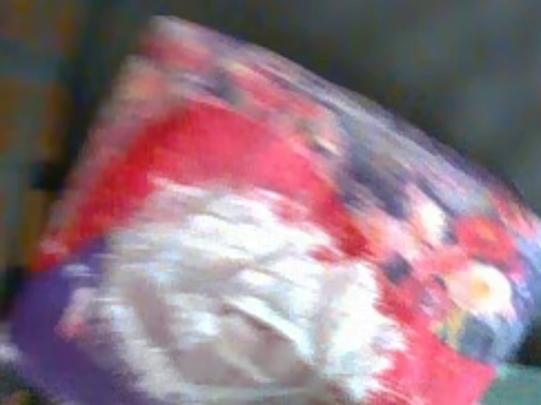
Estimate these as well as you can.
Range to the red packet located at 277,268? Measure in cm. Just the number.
19.0
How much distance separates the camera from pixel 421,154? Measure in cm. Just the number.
19.2
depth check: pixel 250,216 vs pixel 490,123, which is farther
pixel 490,123
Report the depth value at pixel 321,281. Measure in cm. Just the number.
18.8
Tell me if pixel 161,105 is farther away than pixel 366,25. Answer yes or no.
no
